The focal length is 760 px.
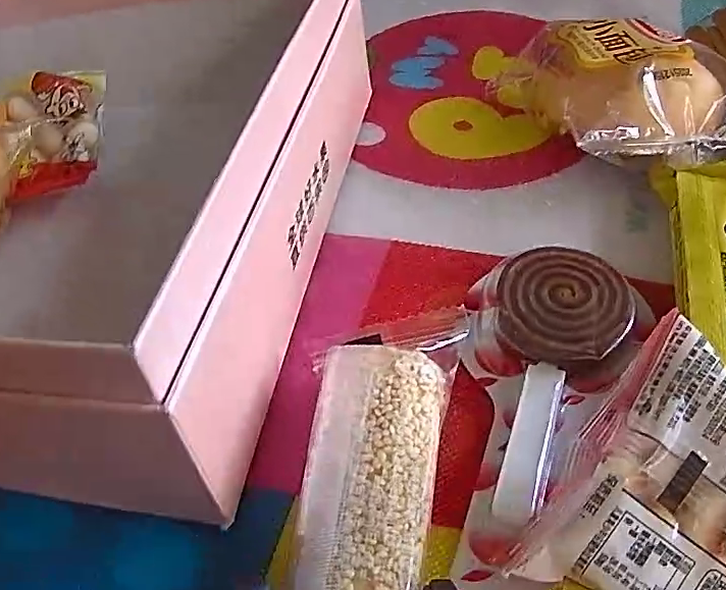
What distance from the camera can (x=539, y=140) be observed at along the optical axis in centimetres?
28.5

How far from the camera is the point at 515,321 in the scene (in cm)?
20.8

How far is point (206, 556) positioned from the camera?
0.595ft

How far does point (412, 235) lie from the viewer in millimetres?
254

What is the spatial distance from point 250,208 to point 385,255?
0.072m

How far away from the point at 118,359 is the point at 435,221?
5.53 inches

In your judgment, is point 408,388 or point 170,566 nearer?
point 408,388

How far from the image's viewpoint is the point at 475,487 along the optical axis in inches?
7.38

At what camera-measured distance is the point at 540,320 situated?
20.6 centimetres

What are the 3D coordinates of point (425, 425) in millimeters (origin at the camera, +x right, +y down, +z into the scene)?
(12, 25, 143)

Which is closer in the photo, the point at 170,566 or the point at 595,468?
the point at 595,468

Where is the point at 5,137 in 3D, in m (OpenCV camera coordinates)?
(-0.136, -0.065, 0.268)

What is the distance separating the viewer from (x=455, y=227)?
0.835 feet

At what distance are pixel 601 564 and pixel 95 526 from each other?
0.428 feet

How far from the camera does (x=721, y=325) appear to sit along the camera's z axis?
188 millimetres

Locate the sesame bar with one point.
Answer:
(371, 501)

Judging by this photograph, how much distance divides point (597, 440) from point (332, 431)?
0.067 metres

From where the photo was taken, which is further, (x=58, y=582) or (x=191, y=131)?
(x=191, y=131)
